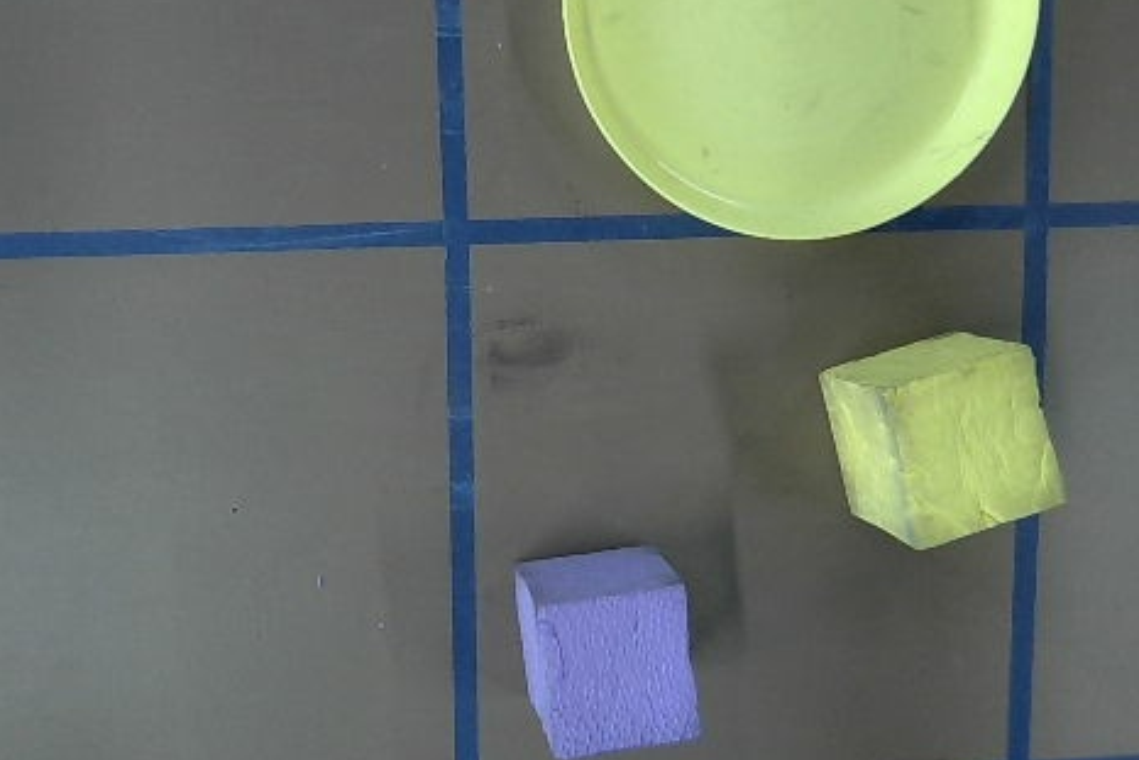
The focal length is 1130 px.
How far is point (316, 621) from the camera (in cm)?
46.4
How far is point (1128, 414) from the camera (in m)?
0.472
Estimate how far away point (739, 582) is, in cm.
47.1
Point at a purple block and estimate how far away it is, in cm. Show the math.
Position in the image: (604, 614)
Endpoints: (594, 553), (621, 749)
Size in pixels = √((621 - 594)² + (749 - 553)²) = 198 px
Physical size ≈ 7.6 cm
Depth = focal length × physical size / size in pixels = 1130 × 7.6 / 198 = 43.4 cm
